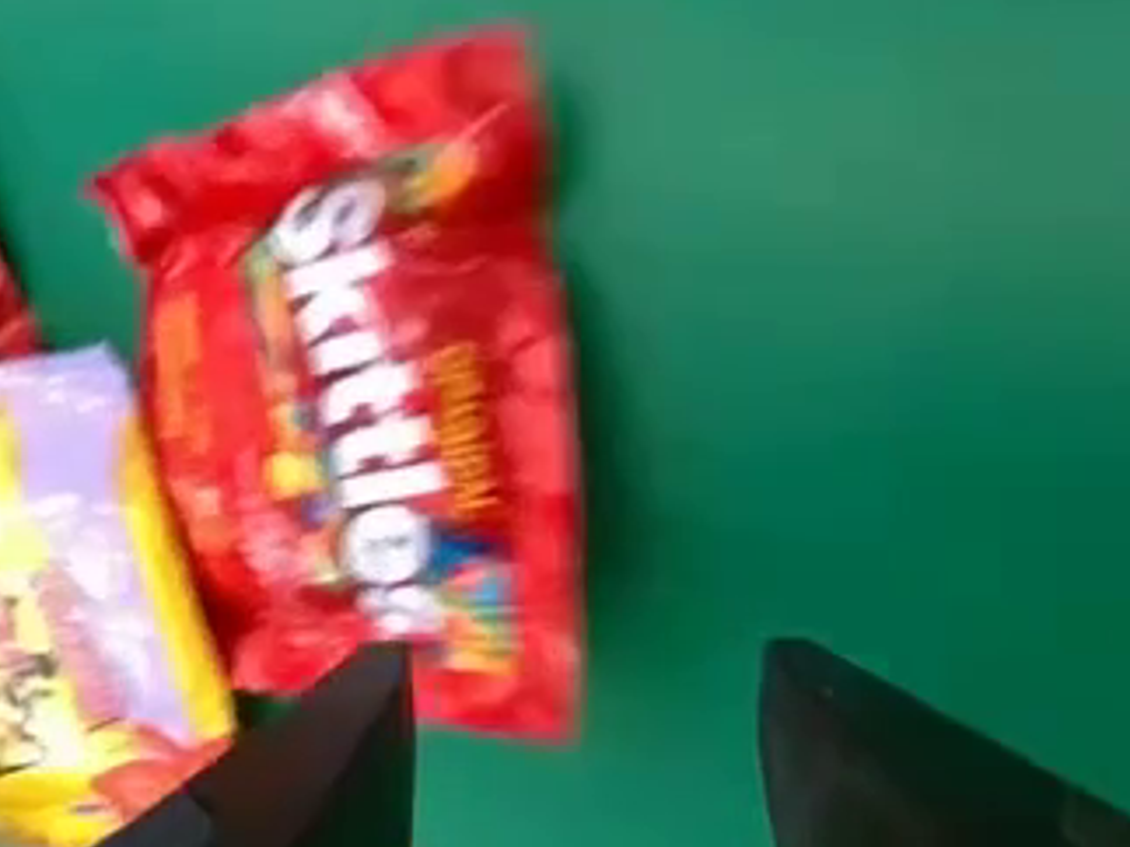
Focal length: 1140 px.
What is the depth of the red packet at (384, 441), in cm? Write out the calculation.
True size ≈ 8.3 cm
Edges: (303, 88), (449, 722)
Size in the image = √((449 - 303)² + (722 - 88)²) = 651 px
Depth = focal length × true size / size in the image = 1140 × 8.3 / 651 = 14.5 cm
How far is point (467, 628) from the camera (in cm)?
14.2
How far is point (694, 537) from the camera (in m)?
0.13
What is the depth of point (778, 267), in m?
0.12
